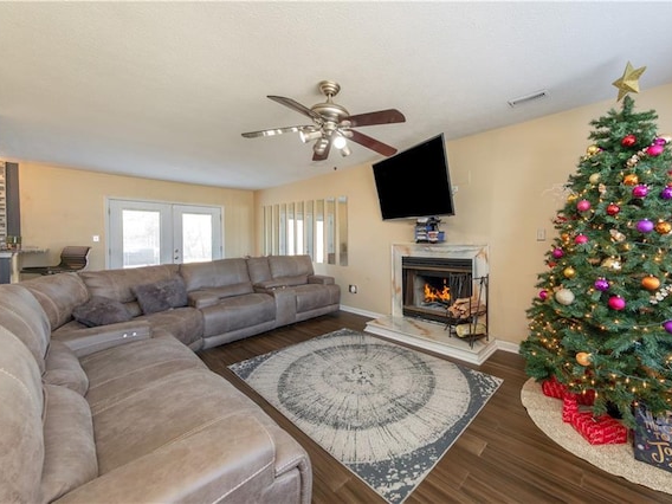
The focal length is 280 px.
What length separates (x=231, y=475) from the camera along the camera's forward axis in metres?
0.81

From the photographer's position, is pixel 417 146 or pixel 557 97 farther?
pixel 417 146

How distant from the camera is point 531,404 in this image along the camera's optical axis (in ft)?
6.87

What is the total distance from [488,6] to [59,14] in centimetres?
229

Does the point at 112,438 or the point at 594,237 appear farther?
the point at 594,237

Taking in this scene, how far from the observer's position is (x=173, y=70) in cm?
200

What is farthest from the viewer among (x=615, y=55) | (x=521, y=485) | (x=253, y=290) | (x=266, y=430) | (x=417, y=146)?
(x=253, y=290)

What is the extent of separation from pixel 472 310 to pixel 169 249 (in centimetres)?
568

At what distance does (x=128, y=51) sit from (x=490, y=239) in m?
3.59

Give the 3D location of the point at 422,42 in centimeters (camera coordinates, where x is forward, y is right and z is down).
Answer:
(173, 53, -129)

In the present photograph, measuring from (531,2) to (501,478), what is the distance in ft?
8.16

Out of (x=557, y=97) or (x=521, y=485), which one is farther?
(x=557, y=97)

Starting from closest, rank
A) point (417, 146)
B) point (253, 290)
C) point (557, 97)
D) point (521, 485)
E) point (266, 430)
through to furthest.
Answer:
1. point (266, 430)
2. point (521, 485)
3. point (557, 97)
4. point (417, 146)
5. point (253, 290)

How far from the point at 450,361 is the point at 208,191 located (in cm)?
586

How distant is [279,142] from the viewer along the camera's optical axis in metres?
3.52

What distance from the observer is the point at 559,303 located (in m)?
1.98

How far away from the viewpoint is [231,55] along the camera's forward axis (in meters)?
1.84

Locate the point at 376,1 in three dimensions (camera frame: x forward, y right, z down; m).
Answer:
(1.44, 0.21, -1.28)

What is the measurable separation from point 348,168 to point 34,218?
5068 mm

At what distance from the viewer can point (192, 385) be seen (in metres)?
1.42

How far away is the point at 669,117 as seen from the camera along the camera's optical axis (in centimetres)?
225

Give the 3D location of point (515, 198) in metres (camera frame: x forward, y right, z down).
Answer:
(3.01, 1.91, -0.58)

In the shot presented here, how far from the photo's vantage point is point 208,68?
197 centimetres
